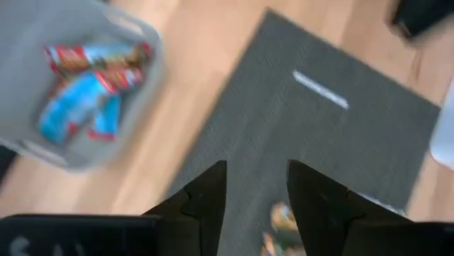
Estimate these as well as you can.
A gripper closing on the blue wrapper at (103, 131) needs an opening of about 3.2 cm.
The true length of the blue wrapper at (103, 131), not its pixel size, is 6.4 cm.
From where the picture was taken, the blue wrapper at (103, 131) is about 30.4 cm away.
